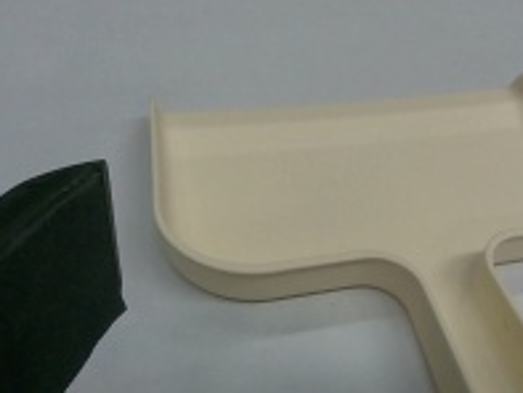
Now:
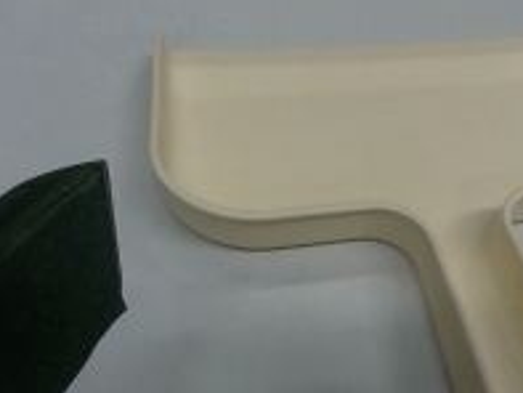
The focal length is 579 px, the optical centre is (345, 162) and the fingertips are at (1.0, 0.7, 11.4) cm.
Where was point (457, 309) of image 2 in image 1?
[449, 347]
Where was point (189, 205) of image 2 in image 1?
[192, 261]
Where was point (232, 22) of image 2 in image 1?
[218, 83]
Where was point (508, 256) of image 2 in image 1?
[492, 296]
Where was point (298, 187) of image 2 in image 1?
[292, 239]
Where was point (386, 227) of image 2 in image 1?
[378, 274]
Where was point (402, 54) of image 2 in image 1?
[381, 109]
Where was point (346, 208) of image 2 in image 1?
[339, 258]
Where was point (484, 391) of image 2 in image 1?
out of view
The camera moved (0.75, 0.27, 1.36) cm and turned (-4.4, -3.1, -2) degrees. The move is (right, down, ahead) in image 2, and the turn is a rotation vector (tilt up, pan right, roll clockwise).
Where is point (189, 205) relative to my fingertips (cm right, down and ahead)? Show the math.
In image 1: (192, 261)
Lens distortion: small
Corrected for the turn = (192, 261) rotated by (4.4, 3.1, 2) degrees = (224, 210)
Shift in x = 224 - 189 = 35 px
Pixels from centre = 224 - 345 = -121 px
Depth = (focal length * move right - pixels from centre * move ahead) / shift = (579 * 0.75 - (-121) * 1.36) / 35 = (434.25 - (-164.56)) / 35 = 598.81 / 35 = 17.1 cm
Right of the camera = (x - centre x) * depth / focal length = (189 - 345) * 17.1 / 579 = -4.6 cm
Down from the camera = (y - centre y) * depth / focal length = (205 - 162) * 17.1 / 579 = 1.3 cm
From the fingertips = (right, down, depth) - fingertips = (-4.6, 1.3, 17.1) - (1.0, 0.7, 11.4) = (-5.6, 0.6, 5.7) cm
If I closed now, would that point be between the fingertips? no
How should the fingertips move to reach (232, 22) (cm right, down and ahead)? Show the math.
In image 1: (218, 83)
Lens distortion: small
Corrected for the turn = (218, 83) rotated by (4.4, 3.1, 2) degrees = (253, 34)
Shift in x = 253 - 232 = 21 px
Pixels from centre = 253 - 345 = -92 px
Depth = (focal length * move right - pixels from centre * move ahead) / shift = (579 * 0.75 - (-92) * 1.36) / 21 = (434.25 - (-125.12)) / 21 = 559.37 / 21 = 26.6 cm
Right of the camera = (x - centre x) * depth / focal length = (232 - 345) * 26.6 / 579 = -5.2 cm
Down from the camera = (y - centre y) * depth / focal length = (22 - 162) * 26.6 / 579 = -6.4 cm
From the fingertips = (right, down, depth) - fingertips = (-5.2, -6.4, 26.6) - (1.0, 0.7, 11.4) = (-6.2, -7.1, 15.2) cm
If I closed now, would that point be between the fingertips? no
